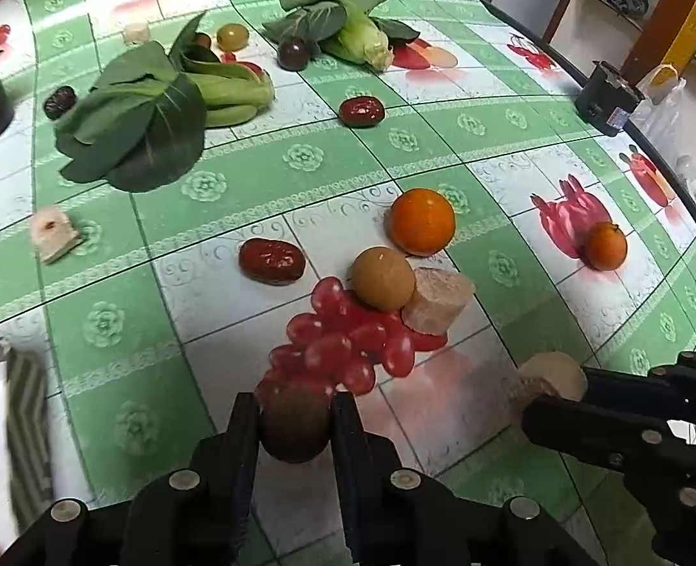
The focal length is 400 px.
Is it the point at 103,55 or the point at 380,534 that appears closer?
the point at 380,534

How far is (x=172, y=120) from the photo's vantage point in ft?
0.613

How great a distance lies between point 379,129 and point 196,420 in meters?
0.200

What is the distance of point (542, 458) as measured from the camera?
0.161 metres

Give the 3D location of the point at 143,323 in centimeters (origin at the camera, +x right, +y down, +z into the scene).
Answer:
(-8.7, 1.7, 15.4)

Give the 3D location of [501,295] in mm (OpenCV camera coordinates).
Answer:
(81, 6, 198)

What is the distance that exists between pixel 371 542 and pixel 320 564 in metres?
0.082

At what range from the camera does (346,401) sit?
11.3 centimetres

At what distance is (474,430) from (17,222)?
26.0cm

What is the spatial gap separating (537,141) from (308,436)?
289 millimetres

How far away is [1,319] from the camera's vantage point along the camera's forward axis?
137 millimetres

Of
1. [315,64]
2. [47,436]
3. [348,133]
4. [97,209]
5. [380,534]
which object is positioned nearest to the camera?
[380,534]

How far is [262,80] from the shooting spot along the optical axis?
21.5cm

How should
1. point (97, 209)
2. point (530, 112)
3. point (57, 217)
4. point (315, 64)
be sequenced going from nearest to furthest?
point (57, 217)
point (97, 209)
point (315, 64)
point (530, 112)

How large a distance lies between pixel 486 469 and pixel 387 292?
9.1cm

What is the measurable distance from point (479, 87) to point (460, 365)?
0.253m

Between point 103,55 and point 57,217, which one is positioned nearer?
point 57,217

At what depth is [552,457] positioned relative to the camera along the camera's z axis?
162mm

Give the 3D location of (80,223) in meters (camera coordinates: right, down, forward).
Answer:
(-0.137, -0.033, 0.170)

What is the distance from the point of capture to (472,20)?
15.78 inches

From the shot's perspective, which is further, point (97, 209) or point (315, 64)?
point (315, 64)

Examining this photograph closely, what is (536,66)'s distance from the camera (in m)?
0.372

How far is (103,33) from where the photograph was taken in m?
0.261
